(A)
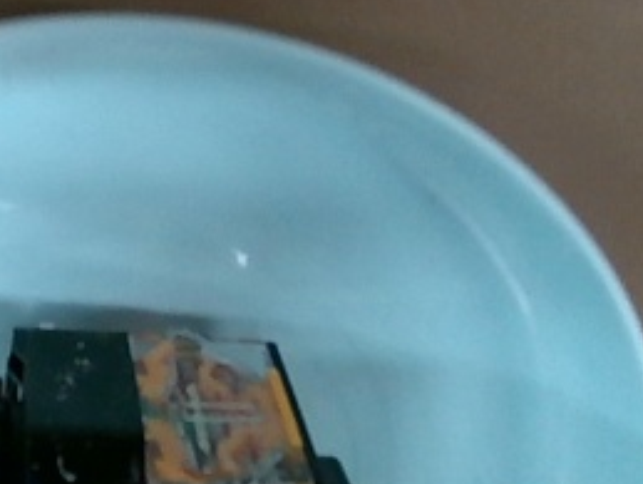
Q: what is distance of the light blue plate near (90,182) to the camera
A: 16 centimetres
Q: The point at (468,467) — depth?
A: 19 centimetres
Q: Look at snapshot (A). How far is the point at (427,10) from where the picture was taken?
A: 15 centimetres
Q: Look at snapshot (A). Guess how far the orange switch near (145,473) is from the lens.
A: 14 centimetres
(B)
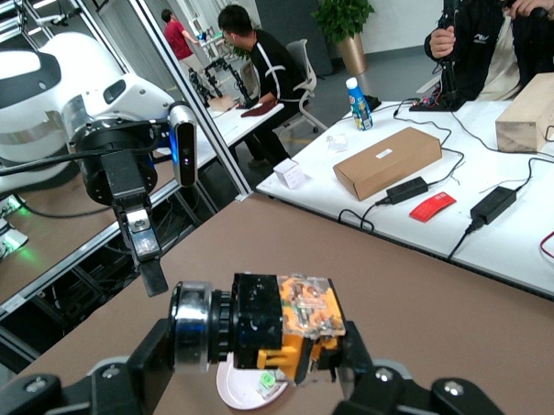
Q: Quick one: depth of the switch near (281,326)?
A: 13 centimetres
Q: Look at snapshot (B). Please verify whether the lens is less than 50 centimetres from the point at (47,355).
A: no
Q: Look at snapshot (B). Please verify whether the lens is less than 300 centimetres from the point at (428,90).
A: yes
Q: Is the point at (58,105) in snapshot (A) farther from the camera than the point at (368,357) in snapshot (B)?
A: yes
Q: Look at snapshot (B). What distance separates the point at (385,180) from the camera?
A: 104 centimetres
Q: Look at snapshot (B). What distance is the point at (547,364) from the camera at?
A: 54 centimetres
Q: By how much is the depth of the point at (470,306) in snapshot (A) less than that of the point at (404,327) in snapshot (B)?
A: 51 centimetres
